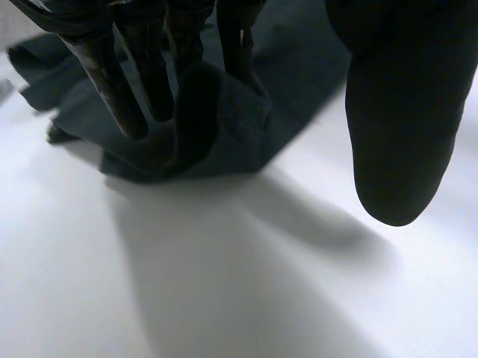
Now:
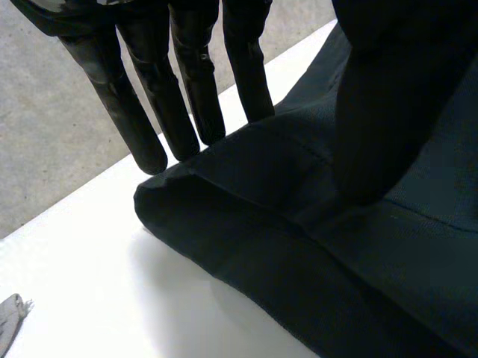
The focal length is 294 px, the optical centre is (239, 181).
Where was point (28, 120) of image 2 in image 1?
out of view
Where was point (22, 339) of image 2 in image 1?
[12, 97]
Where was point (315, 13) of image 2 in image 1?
out of view
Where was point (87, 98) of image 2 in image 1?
out of view
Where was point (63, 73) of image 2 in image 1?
out of view
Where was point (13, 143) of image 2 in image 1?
out of view
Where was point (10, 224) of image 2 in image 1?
out of view
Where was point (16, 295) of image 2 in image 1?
[7, 81]
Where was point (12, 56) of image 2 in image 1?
out of view
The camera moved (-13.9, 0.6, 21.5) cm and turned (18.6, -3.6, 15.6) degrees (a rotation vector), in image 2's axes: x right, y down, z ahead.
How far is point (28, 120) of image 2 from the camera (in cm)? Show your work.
Match in image 1: out of view, so can't triangulate
Depth by eye ≈ 43.9 cm
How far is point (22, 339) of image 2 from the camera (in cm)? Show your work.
Match in image 1: (12, 97)
Lens distortion: small
Corrected for the turn = (12, 97) rotated by (-18.6, 3.6, -15.6) degrees = (40, 253)
Disparity in y = 253 - 339 = -86 px
Pixels from centre = 253 - 181 = 72 px
Depth = (focal length * move down - pixels from centre * move ahead) / disparity = (294 * 0.6 - 72 * 21.5) / (-86) = (176.4 - 1548) / (-86) = -1371.6 / (-86) = 15.9 cm
